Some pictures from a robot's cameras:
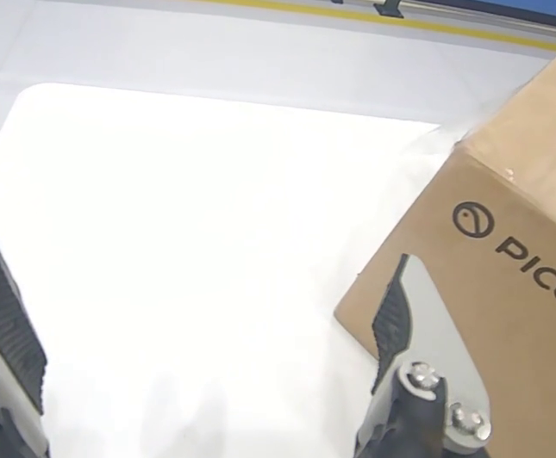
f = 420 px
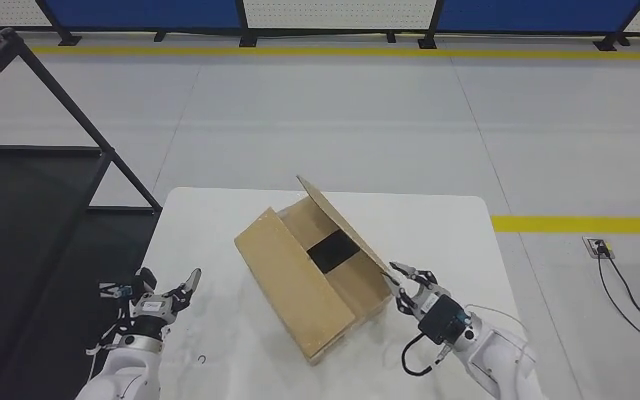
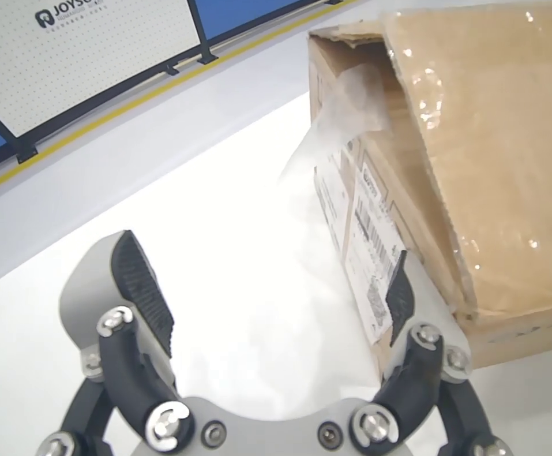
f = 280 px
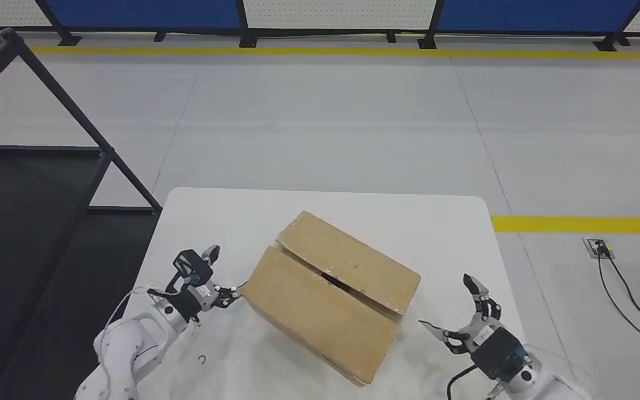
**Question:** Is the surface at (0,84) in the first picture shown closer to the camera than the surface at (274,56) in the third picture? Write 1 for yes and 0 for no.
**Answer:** 1

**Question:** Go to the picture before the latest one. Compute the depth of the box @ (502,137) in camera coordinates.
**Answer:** 92 mm

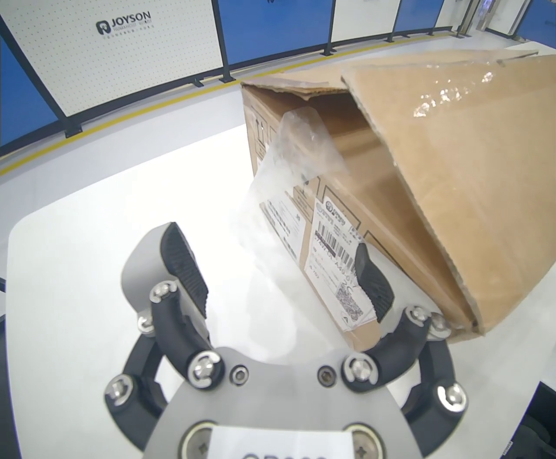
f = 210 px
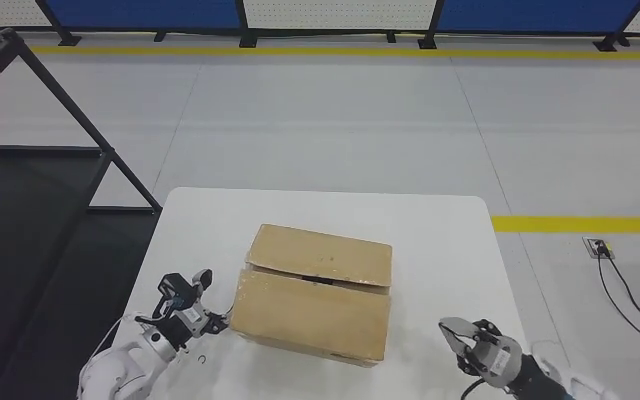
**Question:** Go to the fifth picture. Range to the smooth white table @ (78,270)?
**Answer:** 258 mm

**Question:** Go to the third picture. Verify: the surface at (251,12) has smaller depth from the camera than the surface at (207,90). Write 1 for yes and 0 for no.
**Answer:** 0

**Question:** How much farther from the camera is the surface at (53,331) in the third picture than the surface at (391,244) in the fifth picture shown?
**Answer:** 180 mm

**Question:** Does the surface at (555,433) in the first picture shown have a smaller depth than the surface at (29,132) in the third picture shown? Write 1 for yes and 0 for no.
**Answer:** 1

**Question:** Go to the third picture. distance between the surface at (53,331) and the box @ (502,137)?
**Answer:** 391 mm

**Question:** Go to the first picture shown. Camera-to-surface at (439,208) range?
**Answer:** 215 mm

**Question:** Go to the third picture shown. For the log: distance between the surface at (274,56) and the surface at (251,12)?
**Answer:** 547 mm

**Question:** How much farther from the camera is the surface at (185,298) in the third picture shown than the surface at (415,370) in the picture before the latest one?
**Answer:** 88 mm

